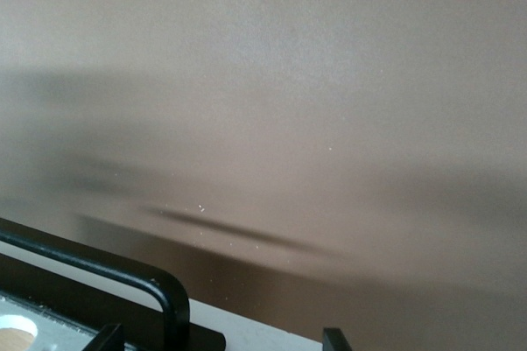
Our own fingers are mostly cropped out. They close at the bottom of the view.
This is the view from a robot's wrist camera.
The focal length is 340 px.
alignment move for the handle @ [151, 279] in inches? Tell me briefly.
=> That's 1.3 inches left and 1.2 inches up.
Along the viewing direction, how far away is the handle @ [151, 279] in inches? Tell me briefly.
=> I'd estimate 5.8 inches.
